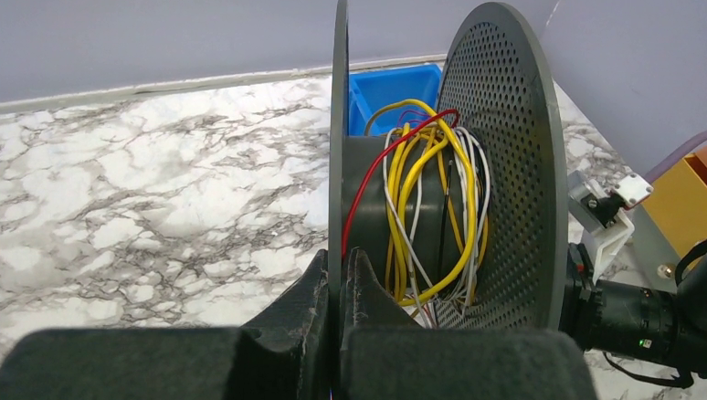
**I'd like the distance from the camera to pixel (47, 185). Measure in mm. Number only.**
540

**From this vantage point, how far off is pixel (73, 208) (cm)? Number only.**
52.5

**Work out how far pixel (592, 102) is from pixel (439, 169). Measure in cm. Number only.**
80.8

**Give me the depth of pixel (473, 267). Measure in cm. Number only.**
15.0

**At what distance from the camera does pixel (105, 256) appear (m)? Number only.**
0.494

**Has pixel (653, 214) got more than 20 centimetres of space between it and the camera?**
yes

